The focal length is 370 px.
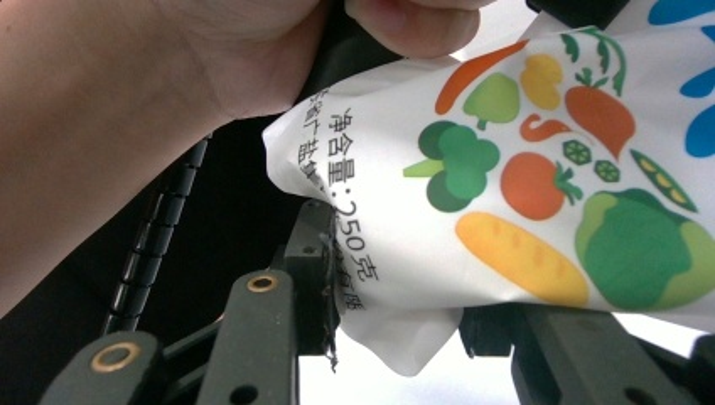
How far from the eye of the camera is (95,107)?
0.065m

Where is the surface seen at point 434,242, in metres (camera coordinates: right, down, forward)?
(0.013, 0.007, 0.063)

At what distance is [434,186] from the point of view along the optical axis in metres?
0.063

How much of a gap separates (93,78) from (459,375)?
21.9cm

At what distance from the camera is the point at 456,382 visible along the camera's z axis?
0.686 ft

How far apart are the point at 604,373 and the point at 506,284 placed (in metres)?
0.017

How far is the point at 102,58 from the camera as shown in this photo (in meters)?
0.061

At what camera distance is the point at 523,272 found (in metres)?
0.059

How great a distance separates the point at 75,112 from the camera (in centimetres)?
6.5

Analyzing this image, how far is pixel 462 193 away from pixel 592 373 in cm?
3.1

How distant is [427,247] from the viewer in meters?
0.064

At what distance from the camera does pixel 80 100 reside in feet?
0.210

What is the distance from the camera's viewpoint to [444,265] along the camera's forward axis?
63mm

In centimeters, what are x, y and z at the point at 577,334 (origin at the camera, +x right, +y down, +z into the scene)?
(3.4, 2.1, 5.6)

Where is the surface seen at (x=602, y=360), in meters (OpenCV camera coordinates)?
(0.035, 0.023, 0.052)
